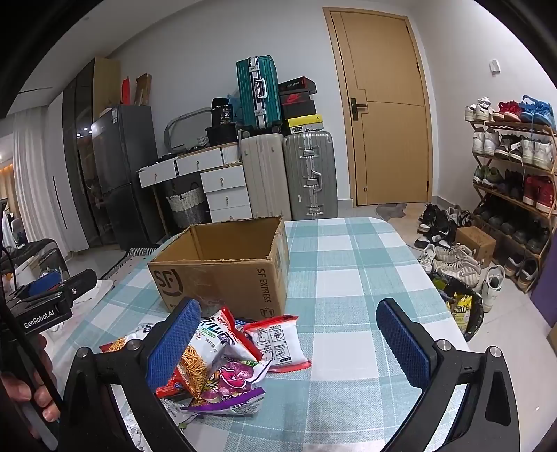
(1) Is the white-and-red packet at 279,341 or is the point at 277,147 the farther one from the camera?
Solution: The point at 277,147
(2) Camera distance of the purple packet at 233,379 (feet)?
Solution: 0.6 feet
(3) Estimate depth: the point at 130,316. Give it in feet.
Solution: 1.1 feet
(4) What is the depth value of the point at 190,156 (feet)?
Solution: 5.3 feet
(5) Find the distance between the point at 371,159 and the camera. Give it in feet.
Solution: 7.1 feet
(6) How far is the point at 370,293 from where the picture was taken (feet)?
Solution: 1.2 feet
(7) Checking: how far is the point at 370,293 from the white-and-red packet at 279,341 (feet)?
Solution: 0.6 feet
